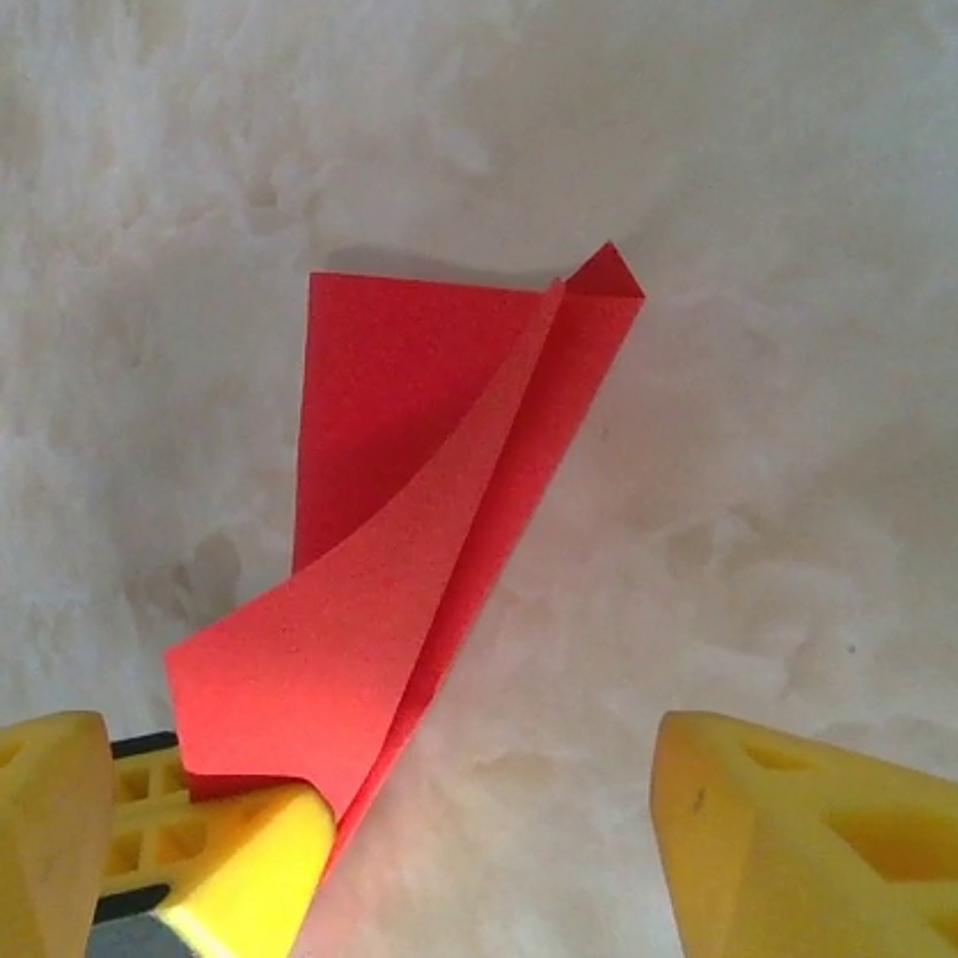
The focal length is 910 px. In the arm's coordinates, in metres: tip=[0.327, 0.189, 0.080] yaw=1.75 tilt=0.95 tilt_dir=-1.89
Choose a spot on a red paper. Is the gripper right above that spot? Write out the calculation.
Red paper: at (448, 395)
Spot straight below the gripper: (734, 634)
Error right in the picture ≈ -0.058 m
Error up in the picture ≈ 0.036 m
Picture right, in the arm's axes = (cos(yaw), sin(yaw)) = (cos(1.75), sin(1.75)) = (-0.178, 0.984)
Picture up, in the arm's axes = (-sin(yaw), cos(yaw)) = (-0.984, -0.178)
Move = error right × picture right + error up × picture up = -0.058 × (-0.178, 0.984) + 0.036 × (-0.984, -0.178) = (-0.025, -0.063) m
Target = tip + move = (0.327, 0.189) + (-0.025, -0.063) = (0.302, 0.126) m
Length of the move = √((-0.025)² + (-0.063)²) = 0.068 m
Lined up (within 0.02 m)? 0.068 ≥ 0.02, so no
